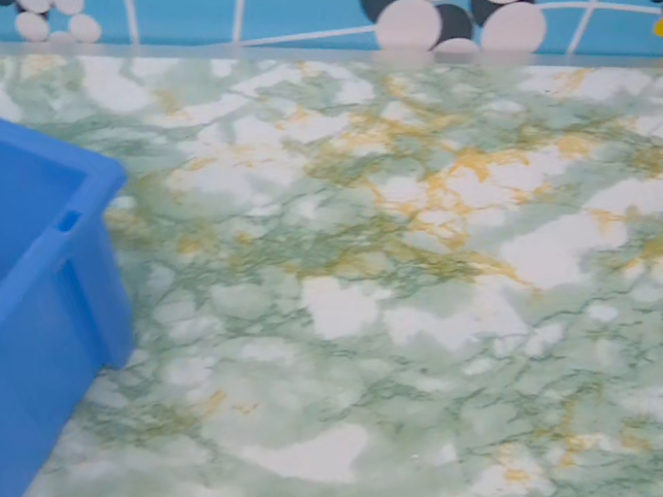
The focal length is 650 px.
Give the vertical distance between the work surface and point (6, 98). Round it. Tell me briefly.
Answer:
Point (6, 98) is 0 centimetres above the work surface.
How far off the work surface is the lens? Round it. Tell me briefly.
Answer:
The camera is 33 centimetres above the work surface.
